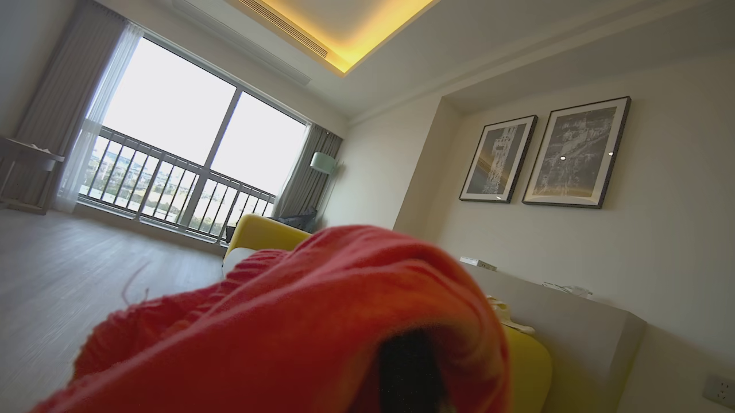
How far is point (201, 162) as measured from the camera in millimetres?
3120

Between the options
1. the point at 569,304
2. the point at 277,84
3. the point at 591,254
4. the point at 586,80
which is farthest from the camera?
the point at 277,84

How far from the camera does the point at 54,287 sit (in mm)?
1354

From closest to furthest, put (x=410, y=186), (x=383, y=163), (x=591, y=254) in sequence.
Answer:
(x=591, y=254) → (x=410, y=186) → (x=383, y=163)

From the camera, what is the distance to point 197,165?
10.185ft

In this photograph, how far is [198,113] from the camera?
3.072m

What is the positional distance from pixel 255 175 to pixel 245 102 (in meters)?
0.855

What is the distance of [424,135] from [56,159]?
2.939 metres

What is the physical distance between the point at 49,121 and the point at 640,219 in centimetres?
411.4

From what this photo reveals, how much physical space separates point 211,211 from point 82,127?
1.342 meters

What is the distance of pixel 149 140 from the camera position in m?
2.881

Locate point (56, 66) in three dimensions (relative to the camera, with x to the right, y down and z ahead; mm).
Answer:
(-2692, -1214, 2302)

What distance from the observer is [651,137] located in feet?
4.016

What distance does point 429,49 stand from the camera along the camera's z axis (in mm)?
2053

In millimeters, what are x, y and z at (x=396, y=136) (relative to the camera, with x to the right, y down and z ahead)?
(265, -636, 2583)

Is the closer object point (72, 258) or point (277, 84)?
point (72, 258)

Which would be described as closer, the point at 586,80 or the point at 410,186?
the point at 586,80

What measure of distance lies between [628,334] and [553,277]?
0.501m

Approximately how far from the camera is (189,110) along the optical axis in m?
3.028

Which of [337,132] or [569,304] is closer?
[569,304]

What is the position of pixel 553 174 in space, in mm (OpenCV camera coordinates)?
(1005, -172, 1529)

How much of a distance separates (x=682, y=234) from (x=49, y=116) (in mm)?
4220

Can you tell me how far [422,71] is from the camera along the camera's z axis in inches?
90.76
